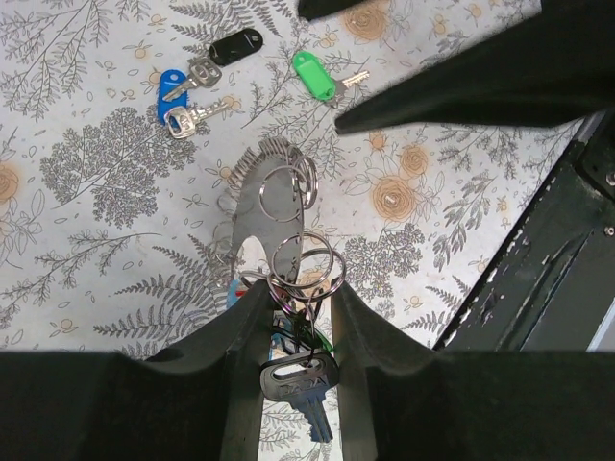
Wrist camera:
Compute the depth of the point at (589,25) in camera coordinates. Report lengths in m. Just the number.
0.08
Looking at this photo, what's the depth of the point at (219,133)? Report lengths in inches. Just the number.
12
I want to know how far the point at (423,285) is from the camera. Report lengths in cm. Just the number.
33
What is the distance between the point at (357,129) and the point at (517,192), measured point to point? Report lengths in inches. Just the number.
12
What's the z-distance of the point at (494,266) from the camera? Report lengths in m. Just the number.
0.34
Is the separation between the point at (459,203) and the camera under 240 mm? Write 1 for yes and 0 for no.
0
